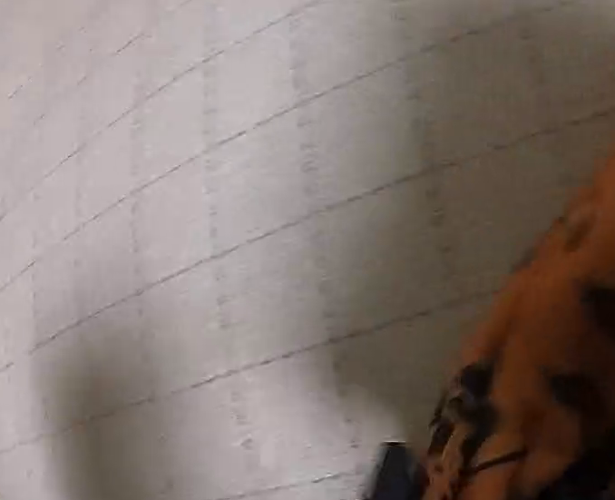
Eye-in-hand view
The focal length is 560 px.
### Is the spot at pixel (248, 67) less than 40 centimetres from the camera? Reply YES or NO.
YES

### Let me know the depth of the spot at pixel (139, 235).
Close to 21.7 centimetres.

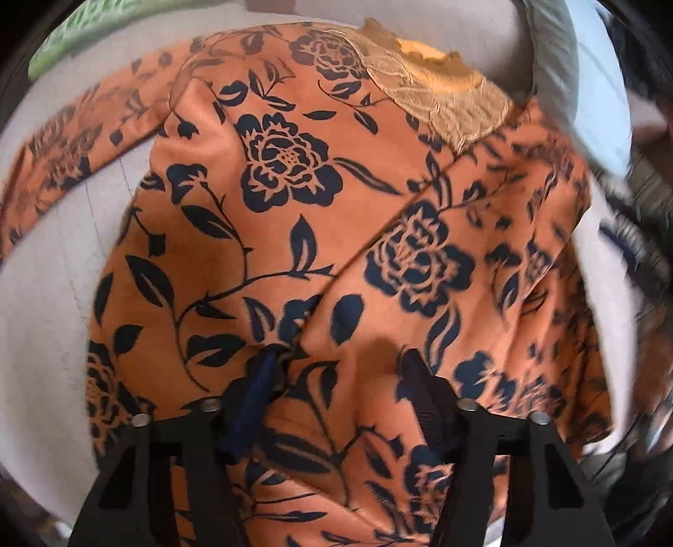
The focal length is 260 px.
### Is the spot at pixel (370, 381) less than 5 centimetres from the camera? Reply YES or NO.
NO

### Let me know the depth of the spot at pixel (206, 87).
Close to 12.6 centimetres.

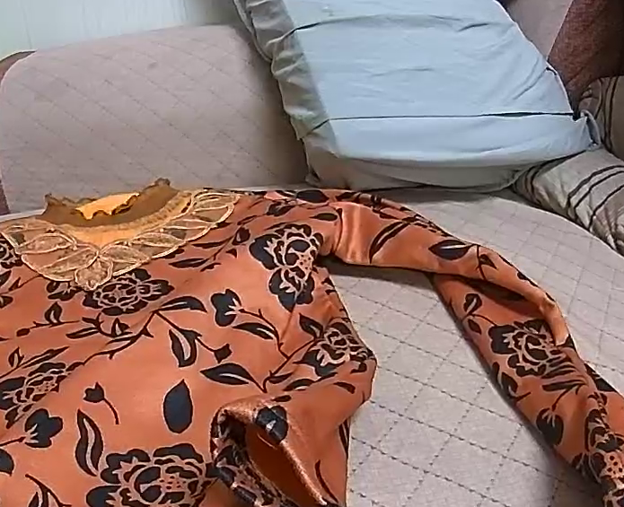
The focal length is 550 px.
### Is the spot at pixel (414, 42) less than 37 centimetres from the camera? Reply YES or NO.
NO

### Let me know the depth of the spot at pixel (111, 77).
Close to 66.7 centimetres.

